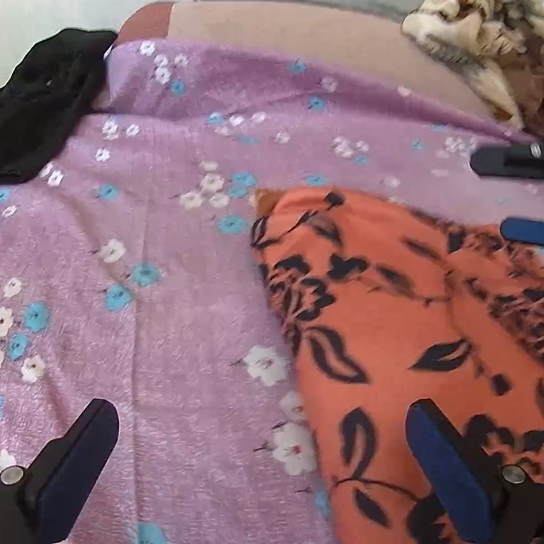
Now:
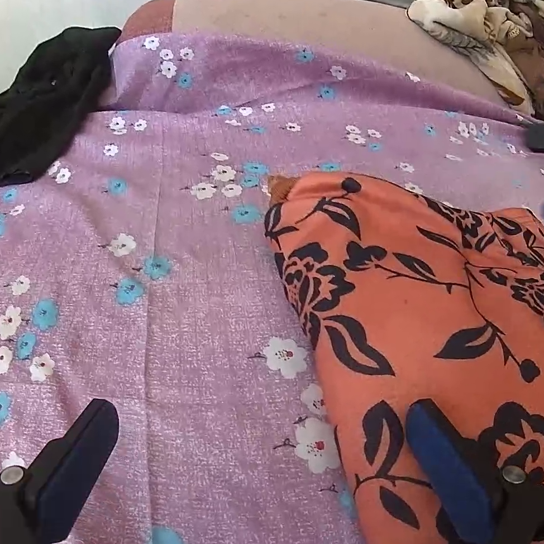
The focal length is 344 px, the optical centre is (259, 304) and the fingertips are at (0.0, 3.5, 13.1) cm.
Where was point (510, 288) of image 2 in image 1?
[488, 306]
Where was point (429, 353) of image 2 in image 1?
[405, 365]
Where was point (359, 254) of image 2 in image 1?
[341, 267]
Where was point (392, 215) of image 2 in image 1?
[376, 229]
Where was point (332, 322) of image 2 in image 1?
[313, 332]
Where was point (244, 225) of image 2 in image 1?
[231, 236]
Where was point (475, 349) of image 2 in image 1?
[449, 363]
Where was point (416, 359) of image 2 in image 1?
[392, 370]
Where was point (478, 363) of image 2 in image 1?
[452, 377]
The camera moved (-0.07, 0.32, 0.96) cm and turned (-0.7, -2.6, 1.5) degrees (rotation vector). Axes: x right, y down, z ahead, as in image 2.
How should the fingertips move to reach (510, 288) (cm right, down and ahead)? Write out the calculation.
Match in image 1: (488, 306)
Lens distortion: too large to triangulate
Depth by eye ≈ 14.9 cm
Right of the camera ≈ 13.5 cm
Down from the camera ≈ -0.8 cm
From the fingertips = (right, down, depth) − fingertips = (13.5, -0.8, 14.9) − (0.0, 3.5, 13.1) = (13.5, -4.3, 1.8) cm
Between the fingers? no
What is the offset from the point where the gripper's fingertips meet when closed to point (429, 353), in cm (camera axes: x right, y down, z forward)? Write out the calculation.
Match in image 1: (405, 365)
Lens distortion: too large to triangulate
Depth by eye ≈ 11.9 cm
Right of the camera ≈ 6.5 cm
Down from the camera ≈ 1.9 cm
From the fingertips = (right, down, depth) − fingertips = (6.5, 1.9, 11.9) − (0.0, 3.5, 13.1) = (6.5, -1.6, -1.2) cm
Between the fingers? no
